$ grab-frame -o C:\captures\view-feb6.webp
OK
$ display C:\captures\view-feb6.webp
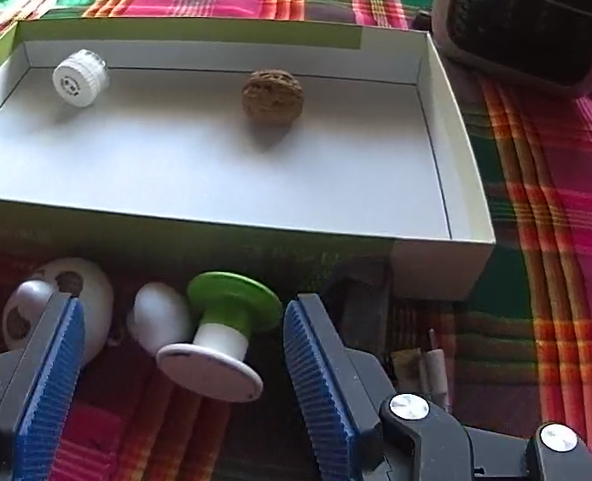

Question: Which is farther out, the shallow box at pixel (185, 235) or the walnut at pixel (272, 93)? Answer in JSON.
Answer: {"answer": "walnut"}

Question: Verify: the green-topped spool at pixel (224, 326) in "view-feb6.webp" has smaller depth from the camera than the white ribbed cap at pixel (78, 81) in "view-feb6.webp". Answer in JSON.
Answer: {"answer": true}

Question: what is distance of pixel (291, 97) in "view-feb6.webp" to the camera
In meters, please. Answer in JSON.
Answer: {"answer_m": 0.25}

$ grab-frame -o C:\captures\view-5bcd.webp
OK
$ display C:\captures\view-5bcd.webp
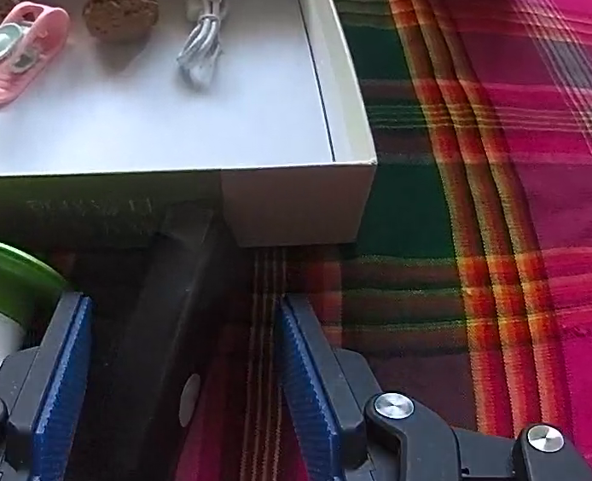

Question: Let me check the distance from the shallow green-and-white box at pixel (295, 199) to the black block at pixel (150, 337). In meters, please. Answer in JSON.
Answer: {"answer_m": 0.05}

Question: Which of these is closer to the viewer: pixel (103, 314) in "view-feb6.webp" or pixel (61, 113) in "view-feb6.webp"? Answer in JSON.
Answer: {"answer": "pixel (103, 314) in \"view-feb6.webp\""}

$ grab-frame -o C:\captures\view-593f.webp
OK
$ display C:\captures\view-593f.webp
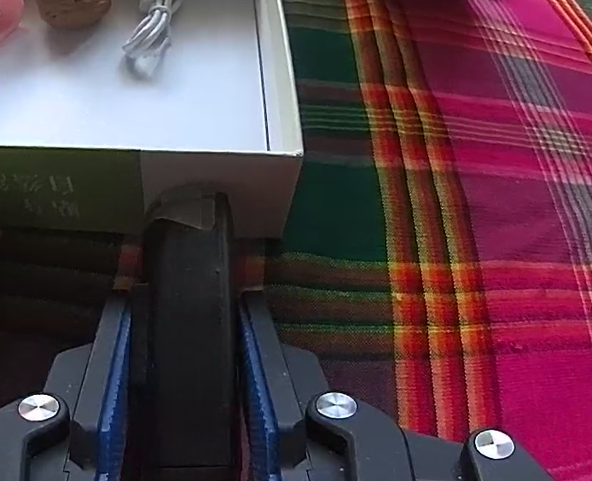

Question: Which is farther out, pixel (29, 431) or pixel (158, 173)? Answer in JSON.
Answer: {"answer": "pixel (158, 173)"}

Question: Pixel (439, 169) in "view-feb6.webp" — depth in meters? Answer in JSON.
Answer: {"answer_m": 0.24}

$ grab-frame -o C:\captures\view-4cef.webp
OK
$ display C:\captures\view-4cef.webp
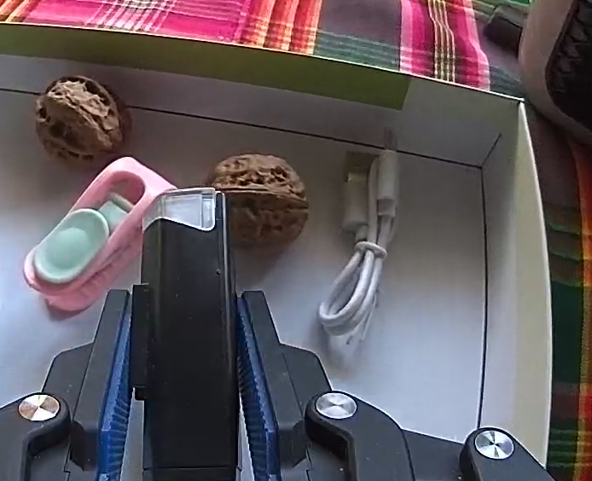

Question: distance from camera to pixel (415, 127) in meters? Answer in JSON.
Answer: {"answer_m": 0.17}

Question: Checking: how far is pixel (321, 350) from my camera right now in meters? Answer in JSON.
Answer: {"answer_m": 0.14}

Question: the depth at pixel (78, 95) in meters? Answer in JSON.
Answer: {"answer_m": 0.14}

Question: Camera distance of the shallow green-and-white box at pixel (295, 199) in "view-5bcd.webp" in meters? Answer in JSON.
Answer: {"answer_m": 0.13}

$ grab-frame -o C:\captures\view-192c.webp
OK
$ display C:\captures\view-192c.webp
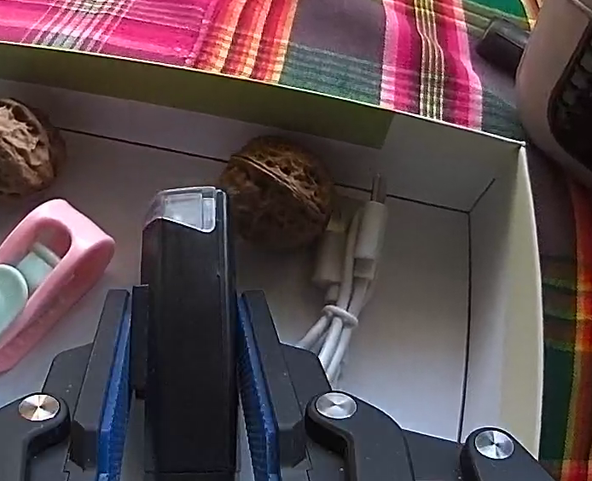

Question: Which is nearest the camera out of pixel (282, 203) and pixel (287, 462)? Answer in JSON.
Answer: {"answer": "pixel (287, 462)"}

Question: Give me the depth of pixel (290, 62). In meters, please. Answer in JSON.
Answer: {"answer_m": 0.18}

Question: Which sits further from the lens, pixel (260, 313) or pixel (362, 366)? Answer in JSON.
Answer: {"answer": "pixel (362, 366)"}

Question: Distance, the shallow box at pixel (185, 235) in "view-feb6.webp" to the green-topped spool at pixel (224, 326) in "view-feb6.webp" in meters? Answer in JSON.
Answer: {"answer_m": 0.03}

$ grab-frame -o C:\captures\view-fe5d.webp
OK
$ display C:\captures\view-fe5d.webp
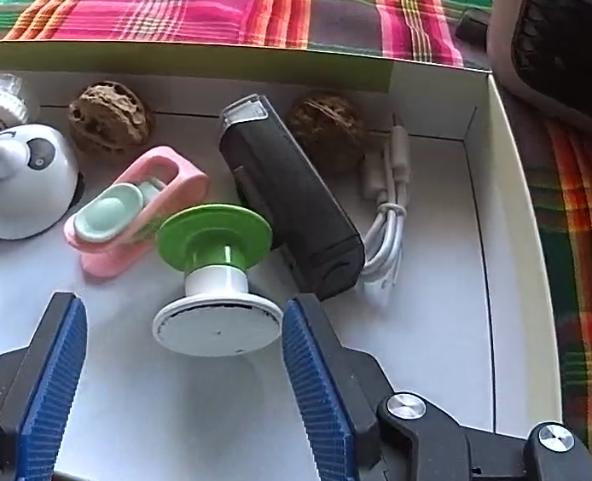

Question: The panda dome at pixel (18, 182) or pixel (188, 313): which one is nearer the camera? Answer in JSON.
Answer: {"answer": "pixel (188, 313)"}

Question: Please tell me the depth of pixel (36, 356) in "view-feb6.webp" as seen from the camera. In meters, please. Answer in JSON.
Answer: {"answer_m": 0.09}

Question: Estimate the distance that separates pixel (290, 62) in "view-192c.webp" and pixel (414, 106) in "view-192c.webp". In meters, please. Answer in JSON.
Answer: {"answer_m": 0.05}

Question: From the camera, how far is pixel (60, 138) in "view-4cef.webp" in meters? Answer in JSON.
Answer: {"answer_m": 0.14}

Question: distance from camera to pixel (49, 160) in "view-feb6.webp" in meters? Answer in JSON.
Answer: {"answer_m": 0.23}

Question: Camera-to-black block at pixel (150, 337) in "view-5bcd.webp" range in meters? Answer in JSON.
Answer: {"answer_m": 0.11}

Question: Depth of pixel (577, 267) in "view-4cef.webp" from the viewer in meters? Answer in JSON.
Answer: {"answer_m": 0.17}

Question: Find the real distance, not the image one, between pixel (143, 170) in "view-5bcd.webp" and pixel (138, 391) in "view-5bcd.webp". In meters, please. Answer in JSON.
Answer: {"answer_m": 0.05}

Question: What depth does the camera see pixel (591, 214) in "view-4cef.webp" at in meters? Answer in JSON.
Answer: {"answer_m": 0.18}

